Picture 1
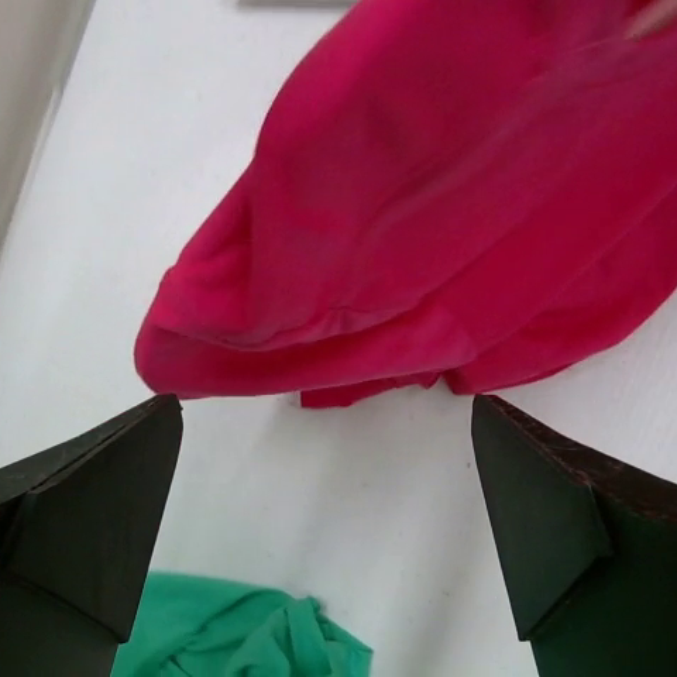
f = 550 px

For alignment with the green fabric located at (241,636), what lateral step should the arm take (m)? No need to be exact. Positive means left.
0.07
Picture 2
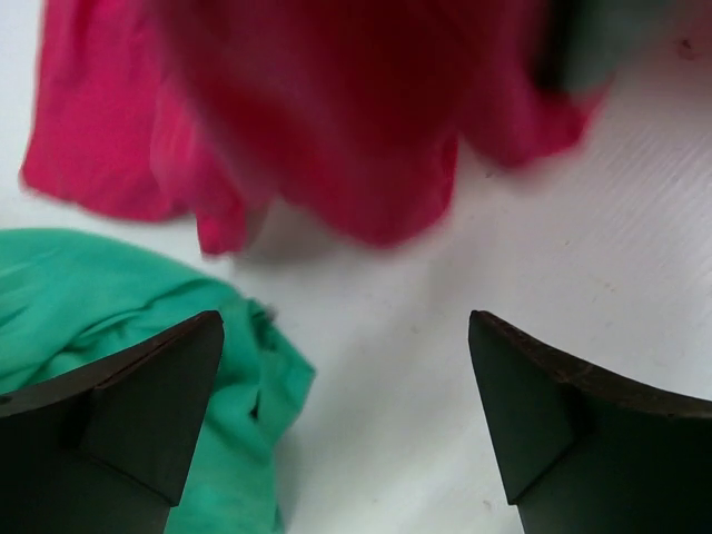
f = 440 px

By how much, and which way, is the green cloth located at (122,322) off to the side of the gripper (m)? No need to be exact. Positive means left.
0.16
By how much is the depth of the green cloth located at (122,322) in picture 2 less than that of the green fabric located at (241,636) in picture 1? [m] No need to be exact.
0.09
